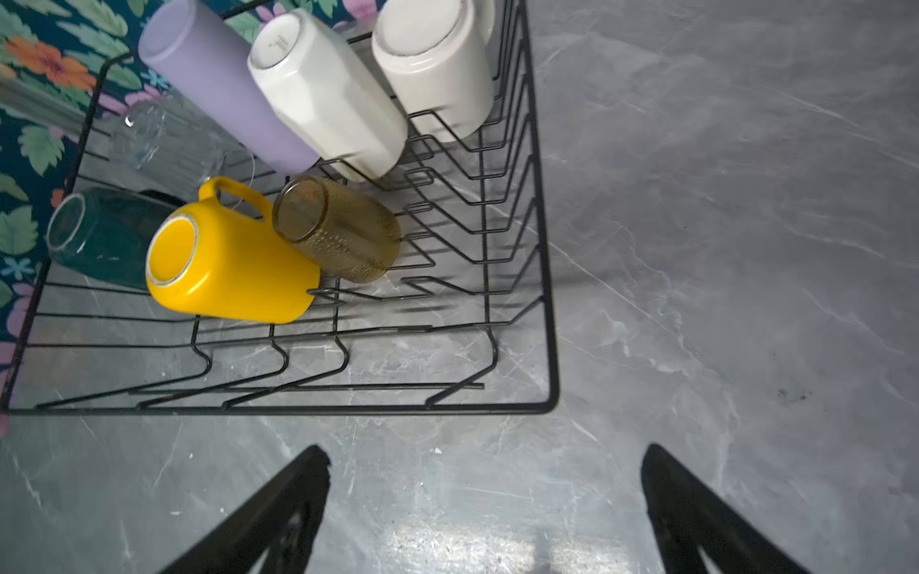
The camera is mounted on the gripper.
Looking at this frame, how far are the fingertips from the dark green mug seen at (103, 224) (millimetres)? Reply in plain English. Answer: approx 349 mm
if the hand moves 300 mm straight ahead, does it still fall short of the yellow mug seen at (225, 270) Answer: No.
fingertips to the dish rack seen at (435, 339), forward component along the tool axis only (millimetres)? Reply in plain English. Answer: 178 mm along the approach axis.
right of the claw: the yellow mug seen at (225, 270)? Answer: No.
